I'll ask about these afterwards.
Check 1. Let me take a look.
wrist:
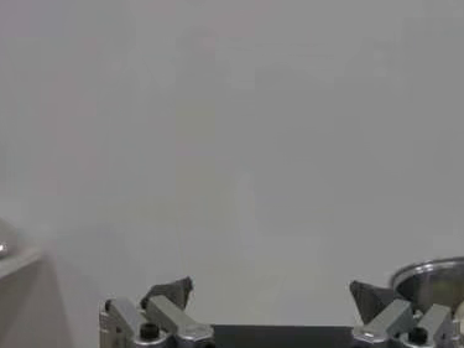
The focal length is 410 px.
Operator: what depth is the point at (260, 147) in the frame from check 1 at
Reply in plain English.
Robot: The range from the camera to the point at (260, 147) in the frame from check 1 is 66.1 cm.
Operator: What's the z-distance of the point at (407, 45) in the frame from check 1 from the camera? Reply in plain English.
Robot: The camera is separated from the point at (407, 45) in the frame from check 1 by 62.6 cm.
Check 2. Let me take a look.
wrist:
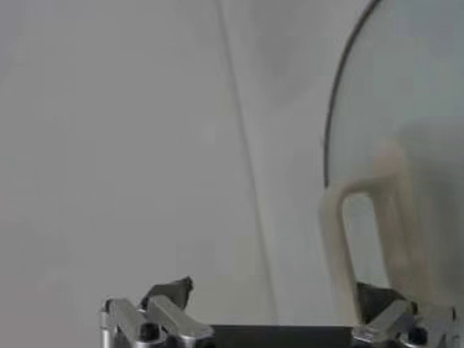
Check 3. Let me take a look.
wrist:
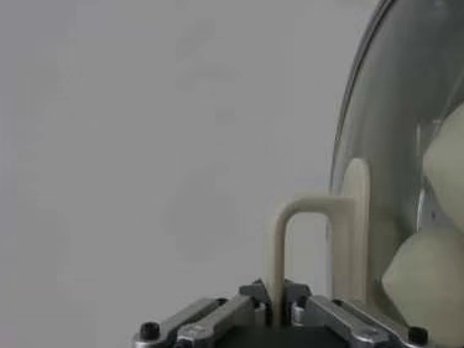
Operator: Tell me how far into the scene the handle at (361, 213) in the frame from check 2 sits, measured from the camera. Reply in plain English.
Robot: The handle at (361, 213) in the frame from check 2 lies at roughly 31.1 cm from the camera.
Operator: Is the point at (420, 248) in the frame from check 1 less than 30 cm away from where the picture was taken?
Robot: No
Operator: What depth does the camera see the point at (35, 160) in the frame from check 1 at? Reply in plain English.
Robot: The range from the camera to the point at (35, 160) in the frame from check 1 is 70.0 cm.
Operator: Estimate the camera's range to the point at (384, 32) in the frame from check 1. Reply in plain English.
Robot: The point at (384, 32) in the frame from check 1 appears at a camera distance of 62.8 cm.
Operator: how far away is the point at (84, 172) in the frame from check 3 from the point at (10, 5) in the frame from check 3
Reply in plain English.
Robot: Taking depth into account, the point at (10, 5) in the frame from check 3 and the point at (84, 172) in the frame from check 3 are 20.6 cm apart.
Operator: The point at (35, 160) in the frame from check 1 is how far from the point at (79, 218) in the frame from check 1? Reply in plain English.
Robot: Measured in 3D, the distance from the point at (79, 218) in the frame from check 1 to the point at (35, 160) in the frame from check 1 is 12.1 cm.
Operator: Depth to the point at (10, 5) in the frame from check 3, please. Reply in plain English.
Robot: The point at (10, 5) in the frame from check 3 sits 47.7 cm from the camera.
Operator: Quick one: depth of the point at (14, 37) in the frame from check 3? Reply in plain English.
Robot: Looking through the camera, the point at (14, 37) in the frame from check 3 is about 47.4 cm away.
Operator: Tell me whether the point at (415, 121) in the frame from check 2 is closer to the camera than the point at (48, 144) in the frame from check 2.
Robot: Yes
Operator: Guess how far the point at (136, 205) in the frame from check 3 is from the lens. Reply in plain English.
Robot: From the look of it, the point at (136, 205) in the frame from check 3 is 46.5 cm from the camera.
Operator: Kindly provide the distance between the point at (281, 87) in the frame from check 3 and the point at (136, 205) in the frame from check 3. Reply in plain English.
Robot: The direct distance between the point at (281, 87) in the frame from check 3 and the point at (136, 205) in the frame from check 3 works out to 21.5 cm.
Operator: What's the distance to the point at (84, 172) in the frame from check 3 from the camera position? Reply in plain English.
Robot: The point at (84, 172) in the frame from check 3 lies at roughly 46.5 cm from the camera.
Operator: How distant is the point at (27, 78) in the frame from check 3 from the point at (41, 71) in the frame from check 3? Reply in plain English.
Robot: Between the point at (41, 71) in the frame from check 3 and the point at (27, 78) in the frame from check 3, the distance is 1.7 cm.
